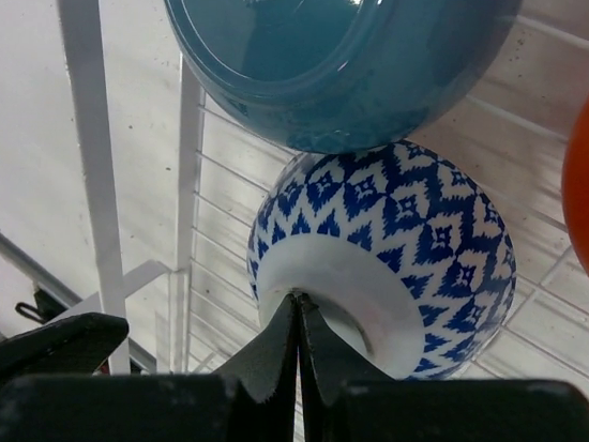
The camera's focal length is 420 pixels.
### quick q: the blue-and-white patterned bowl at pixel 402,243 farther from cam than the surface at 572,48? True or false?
false

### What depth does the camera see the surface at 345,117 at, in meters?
Its depth is about 0.120 meters.

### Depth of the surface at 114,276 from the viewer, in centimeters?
Maybe 21.7 centimeters.

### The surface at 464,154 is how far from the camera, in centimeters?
About 19.5 centimeters.

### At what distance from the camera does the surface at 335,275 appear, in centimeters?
That's 13.5 centimeters.

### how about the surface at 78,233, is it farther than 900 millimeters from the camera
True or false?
false

